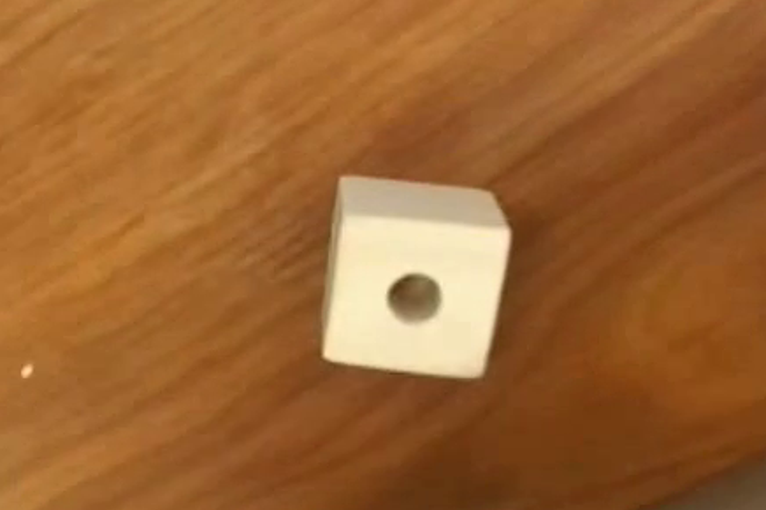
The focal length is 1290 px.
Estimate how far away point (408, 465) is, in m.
0.283
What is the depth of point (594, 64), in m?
0.242
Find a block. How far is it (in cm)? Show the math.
Position in the image: (422, 234)
Edges: (406, 371), (426, 186)
Apparent size = √((426 - 406)² + (371 - 186)²) = 186 px
Physical size ≈ 3.5 cm
Depth = focal length × physical size / apparent size = 1290 × 3.5 / 186 = 24.3 cm
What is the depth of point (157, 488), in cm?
29.2
